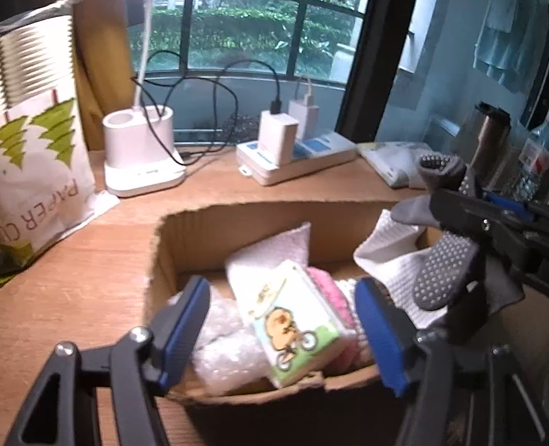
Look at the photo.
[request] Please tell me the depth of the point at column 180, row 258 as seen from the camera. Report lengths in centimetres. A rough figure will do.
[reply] 21 centimetres
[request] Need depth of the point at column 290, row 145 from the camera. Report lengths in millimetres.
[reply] 325 millimetres
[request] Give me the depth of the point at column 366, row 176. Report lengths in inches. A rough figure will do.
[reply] 16 inches
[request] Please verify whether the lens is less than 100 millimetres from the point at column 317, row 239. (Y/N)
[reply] N
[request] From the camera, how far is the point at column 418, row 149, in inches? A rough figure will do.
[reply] 17 inches
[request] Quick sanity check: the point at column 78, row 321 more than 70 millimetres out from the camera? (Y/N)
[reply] Y
